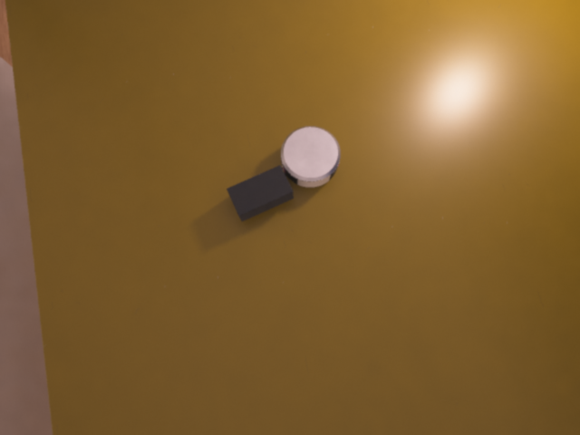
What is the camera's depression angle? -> 76°
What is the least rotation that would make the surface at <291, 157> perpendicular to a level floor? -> 90°
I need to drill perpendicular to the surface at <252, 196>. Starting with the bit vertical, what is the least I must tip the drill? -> 0°
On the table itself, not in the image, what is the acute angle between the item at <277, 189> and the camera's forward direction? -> 67°
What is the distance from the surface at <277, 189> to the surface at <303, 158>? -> 6 centimetres
